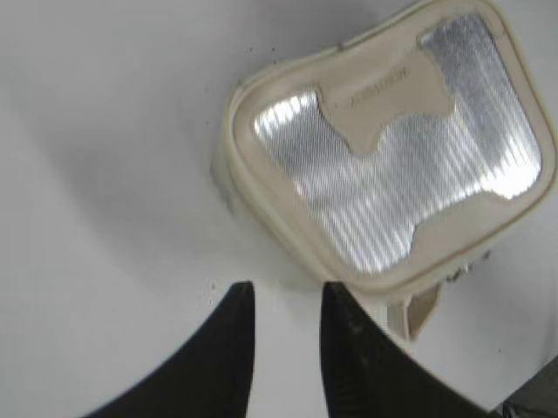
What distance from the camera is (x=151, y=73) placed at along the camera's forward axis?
0.346 m

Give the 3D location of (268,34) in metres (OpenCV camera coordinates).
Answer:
(-0.011, -0.137, 0.362)

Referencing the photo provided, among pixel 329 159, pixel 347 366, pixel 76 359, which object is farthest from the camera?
pixel 76 359

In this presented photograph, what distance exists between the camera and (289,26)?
14.39 inches

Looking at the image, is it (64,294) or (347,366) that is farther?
(64,294)

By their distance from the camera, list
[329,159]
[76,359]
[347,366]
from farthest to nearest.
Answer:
1. [76,359]
2. [329,159]
3. [347,366]

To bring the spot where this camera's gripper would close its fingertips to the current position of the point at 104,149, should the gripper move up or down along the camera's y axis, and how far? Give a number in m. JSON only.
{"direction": "up", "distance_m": 0.070}

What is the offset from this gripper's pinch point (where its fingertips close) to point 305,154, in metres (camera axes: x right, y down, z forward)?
(0.011, -0.056, 0.112)

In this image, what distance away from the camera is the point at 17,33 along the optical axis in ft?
1.099

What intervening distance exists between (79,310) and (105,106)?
0.516 feet

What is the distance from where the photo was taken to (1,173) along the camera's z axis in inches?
12.76

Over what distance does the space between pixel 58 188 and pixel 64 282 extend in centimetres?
7.1

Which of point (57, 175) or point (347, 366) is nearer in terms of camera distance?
point (347, 366)

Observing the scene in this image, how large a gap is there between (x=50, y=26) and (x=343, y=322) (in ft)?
1.157

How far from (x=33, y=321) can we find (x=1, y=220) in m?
0.079

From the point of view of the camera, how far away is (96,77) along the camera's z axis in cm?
34.0

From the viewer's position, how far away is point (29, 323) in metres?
0.316

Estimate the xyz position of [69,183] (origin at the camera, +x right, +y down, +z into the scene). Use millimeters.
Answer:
(-162, -11, 330)

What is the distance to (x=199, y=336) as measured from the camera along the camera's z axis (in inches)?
3.44

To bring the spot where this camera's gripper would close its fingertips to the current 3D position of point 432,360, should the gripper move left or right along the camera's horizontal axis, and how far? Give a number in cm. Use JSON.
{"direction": "right", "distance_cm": 12.0}

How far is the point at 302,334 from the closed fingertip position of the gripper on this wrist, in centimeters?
23.3

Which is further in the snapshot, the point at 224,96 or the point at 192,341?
the point at 224,96

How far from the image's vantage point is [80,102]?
1.104 ft

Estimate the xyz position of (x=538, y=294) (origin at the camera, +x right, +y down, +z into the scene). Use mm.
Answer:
(220, 84, 369)

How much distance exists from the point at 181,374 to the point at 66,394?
300 mm

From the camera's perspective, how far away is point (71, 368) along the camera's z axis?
31.6cm

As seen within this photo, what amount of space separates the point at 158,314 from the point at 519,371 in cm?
29.9
